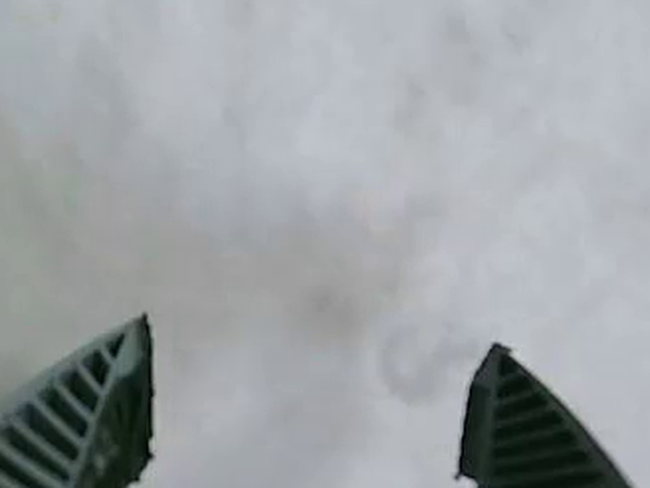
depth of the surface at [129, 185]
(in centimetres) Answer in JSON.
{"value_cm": 14.1}
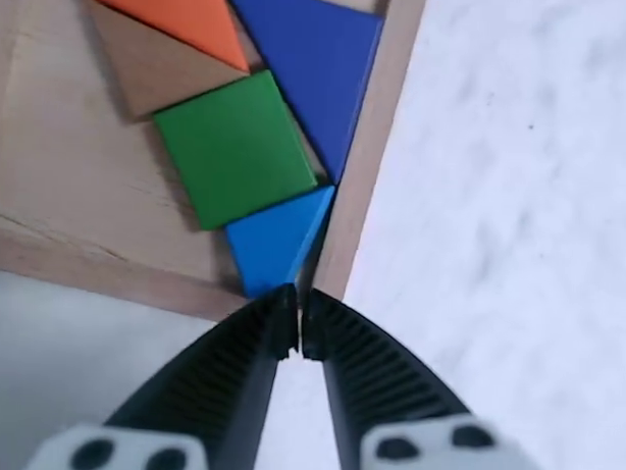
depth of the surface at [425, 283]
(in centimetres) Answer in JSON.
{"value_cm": 14.7}
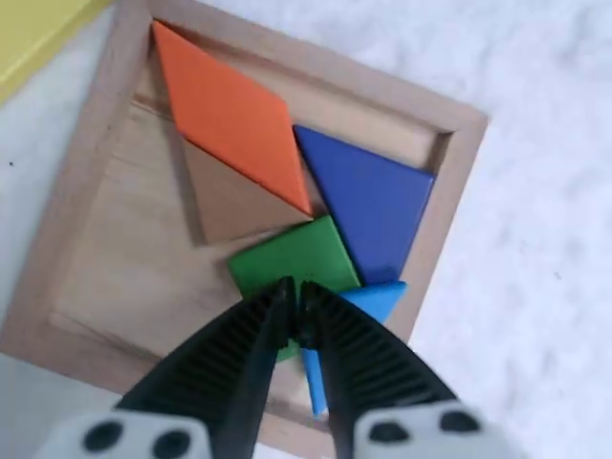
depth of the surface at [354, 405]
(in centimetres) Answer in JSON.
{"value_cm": 8.2}
